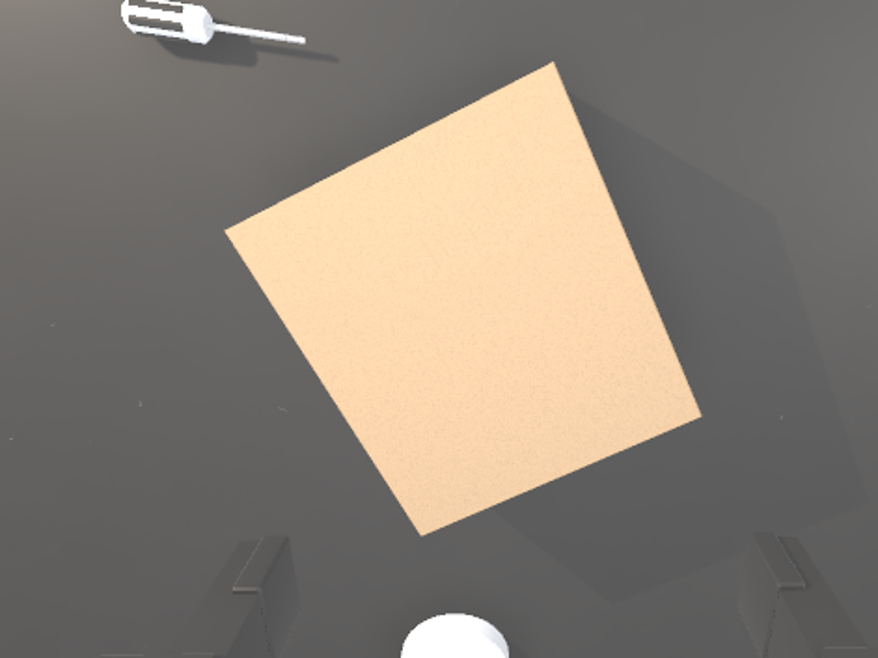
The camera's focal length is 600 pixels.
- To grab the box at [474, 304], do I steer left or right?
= left
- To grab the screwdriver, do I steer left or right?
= left
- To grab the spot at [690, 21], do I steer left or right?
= right
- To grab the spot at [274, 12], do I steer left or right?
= left
